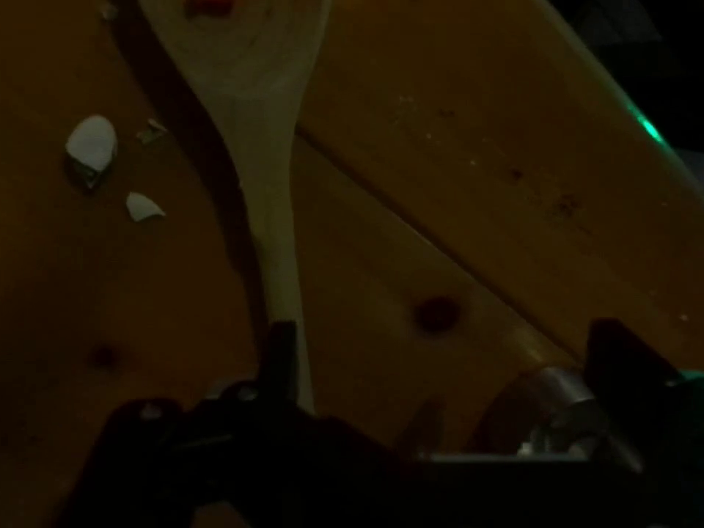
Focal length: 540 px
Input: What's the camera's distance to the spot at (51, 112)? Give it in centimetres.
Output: Roughly 16 cm.
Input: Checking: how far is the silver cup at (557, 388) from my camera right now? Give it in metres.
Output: Roughly 0.22 m.
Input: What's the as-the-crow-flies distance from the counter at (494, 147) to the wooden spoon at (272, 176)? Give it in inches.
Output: Roughly 3 in.
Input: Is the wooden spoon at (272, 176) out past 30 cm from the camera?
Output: No.
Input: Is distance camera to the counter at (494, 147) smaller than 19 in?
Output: Yes.
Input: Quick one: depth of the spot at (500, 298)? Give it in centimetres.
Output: Roughly 21 cm.
